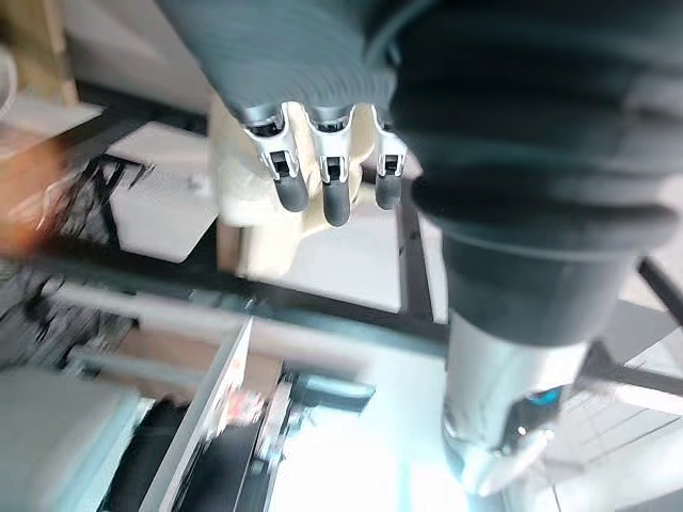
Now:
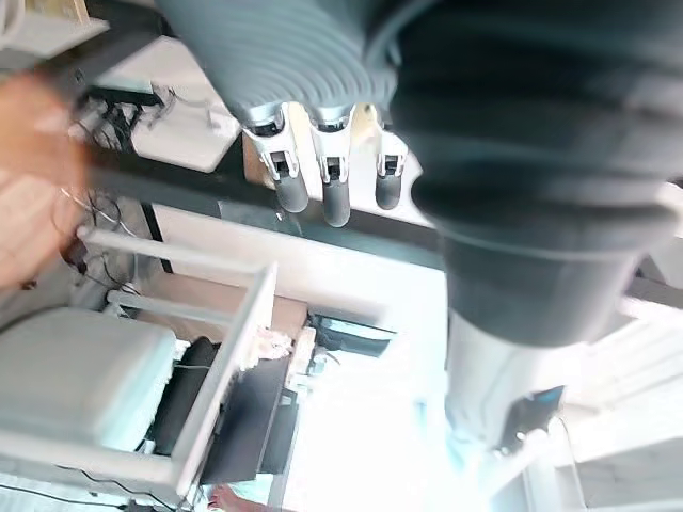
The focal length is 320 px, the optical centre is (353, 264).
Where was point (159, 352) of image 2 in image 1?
[120, 416]
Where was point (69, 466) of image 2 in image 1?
out of view
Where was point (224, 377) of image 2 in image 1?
[189, 445]
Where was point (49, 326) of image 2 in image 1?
[2, 388]
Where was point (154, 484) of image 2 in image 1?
out of view
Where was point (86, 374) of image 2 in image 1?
[37, 443]
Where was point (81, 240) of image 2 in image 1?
[45, 299]
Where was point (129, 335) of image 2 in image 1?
[88, 398]
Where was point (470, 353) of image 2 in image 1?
on the gripper
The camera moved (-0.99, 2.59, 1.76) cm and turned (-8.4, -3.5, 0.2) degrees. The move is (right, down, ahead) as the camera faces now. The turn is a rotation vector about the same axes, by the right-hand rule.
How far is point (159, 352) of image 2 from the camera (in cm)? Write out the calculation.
Same point in image 1: (120, 416)
Lens distortion: small
With the camera's turn undone = (120, 416) rotated by (8.4, 3.5, -0.2) degrees = (161, 358)
Parallax in y = 358 - 352 = 6 px, too small to triangulate
Estimated depth ≈ 98.4 cm
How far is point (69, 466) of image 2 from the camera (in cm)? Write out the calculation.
Same point in image 1: out of view, so can't triangulate
Estimated depth ≈ 68.7 cm
